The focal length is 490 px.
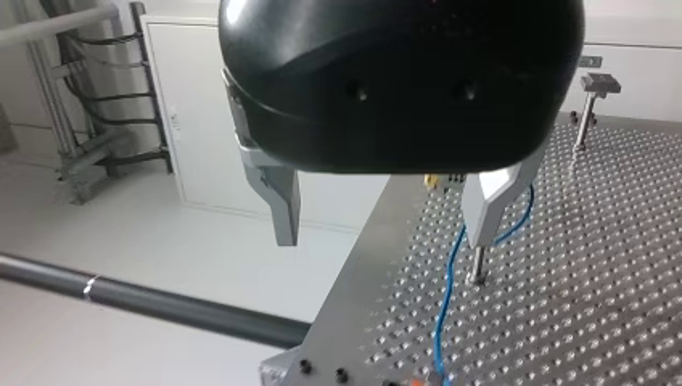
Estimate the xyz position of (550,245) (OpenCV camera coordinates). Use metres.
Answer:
(0.224, 0.045, 0.534)

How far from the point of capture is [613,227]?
562 mm

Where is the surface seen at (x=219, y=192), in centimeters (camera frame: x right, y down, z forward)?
(-48.4, -4.5, 188.7)

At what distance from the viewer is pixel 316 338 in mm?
420

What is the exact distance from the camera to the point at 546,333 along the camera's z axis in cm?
42.4

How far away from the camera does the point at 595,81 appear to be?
0.662 meters

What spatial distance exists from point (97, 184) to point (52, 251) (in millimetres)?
493

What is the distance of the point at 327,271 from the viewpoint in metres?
1.627

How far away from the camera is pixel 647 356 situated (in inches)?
15.84

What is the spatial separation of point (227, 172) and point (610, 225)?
4.819 feet

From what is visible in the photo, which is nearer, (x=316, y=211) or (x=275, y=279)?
(x=275, y=279)

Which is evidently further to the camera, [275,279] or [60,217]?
[60,217]

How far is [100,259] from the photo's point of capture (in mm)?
1704

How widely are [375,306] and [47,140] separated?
8.130ft

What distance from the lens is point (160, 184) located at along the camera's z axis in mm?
2169

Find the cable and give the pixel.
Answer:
(446,299)

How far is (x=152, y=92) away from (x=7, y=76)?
2.751 ft

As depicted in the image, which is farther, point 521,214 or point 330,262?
point 330,262
